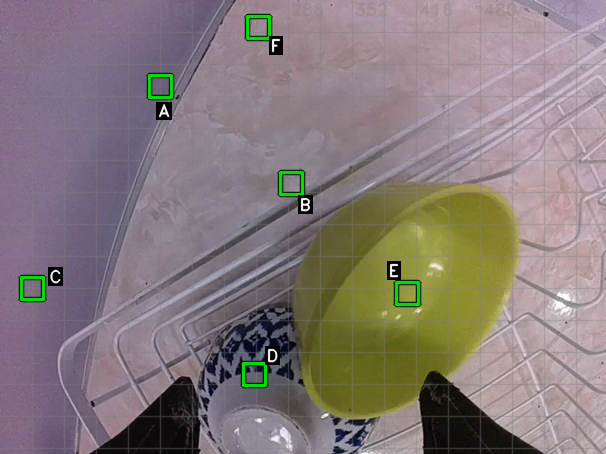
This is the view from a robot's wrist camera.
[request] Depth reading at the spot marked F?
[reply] Around 23.5 centimeters
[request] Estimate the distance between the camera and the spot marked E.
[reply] Around 15.9 centimeters
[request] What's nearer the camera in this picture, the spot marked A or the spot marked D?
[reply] The spot marked D
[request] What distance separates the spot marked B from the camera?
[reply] Around 22.5 centimeters
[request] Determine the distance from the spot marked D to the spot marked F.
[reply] Around 24.7 centimeters
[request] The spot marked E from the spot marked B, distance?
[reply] Around 10.9 centimeters
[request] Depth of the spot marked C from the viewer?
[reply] Around 20.6 centimeters
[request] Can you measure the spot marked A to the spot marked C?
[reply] Around 20.5 centimeters
